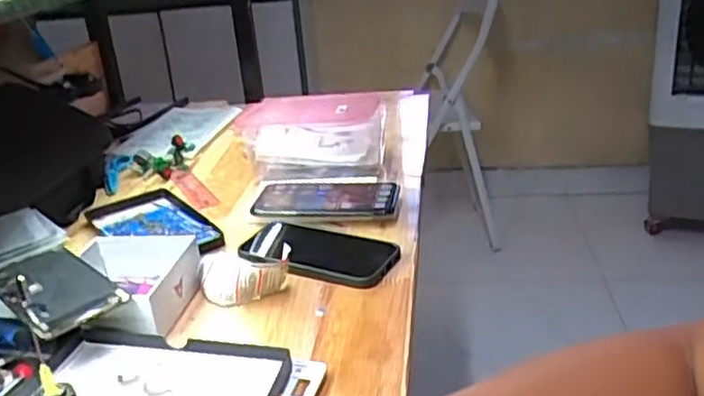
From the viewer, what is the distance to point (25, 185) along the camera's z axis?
74.0 cm

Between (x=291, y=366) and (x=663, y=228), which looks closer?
(x=291, y=366)

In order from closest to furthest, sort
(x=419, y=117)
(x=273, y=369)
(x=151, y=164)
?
(x=273, y=369) < (x=151, y=164) < (x=419, y=117)

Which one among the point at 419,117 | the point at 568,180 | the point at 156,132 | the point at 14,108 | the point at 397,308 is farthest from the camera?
the point at 568,180

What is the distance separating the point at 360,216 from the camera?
68.0cm

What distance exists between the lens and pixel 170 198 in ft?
2.526

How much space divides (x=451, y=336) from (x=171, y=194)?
1104mm

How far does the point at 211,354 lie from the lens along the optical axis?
19.31 inches

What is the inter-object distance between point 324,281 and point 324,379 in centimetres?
12.8

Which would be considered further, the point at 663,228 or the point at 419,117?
the point at 663,228

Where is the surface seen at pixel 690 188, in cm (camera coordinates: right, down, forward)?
(80.9, -2.2, 166.0)

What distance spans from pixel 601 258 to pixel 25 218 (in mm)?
1613

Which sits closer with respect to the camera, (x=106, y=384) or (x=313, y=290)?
(x=106, y=384)

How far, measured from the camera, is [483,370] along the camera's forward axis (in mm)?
1664

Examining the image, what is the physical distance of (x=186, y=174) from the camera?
827mm

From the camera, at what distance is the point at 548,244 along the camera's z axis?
192.7 centimetres

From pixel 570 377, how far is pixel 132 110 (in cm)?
88.8

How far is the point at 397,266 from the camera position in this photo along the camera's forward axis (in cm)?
60.8

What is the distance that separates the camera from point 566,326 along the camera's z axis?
1803mm

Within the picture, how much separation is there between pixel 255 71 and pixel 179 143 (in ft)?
0.831

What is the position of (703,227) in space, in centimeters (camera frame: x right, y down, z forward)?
(88.5, 7.5, 174.6)

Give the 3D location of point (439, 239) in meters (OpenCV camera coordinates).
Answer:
(0.241, 0.115, 1.892)

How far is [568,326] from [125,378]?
4.988ft
